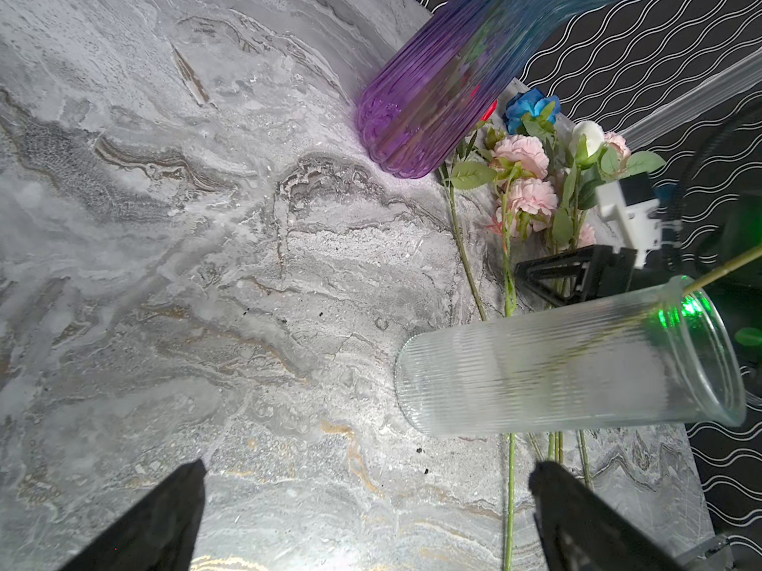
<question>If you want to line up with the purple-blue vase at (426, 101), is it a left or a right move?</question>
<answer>right</answer>
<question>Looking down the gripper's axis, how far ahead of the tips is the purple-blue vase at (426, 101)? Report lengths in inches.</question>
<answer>11</answer>
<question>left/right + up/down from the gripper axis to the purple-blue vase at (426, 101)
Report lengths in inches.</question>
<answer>right: 2; up: 4</answer>
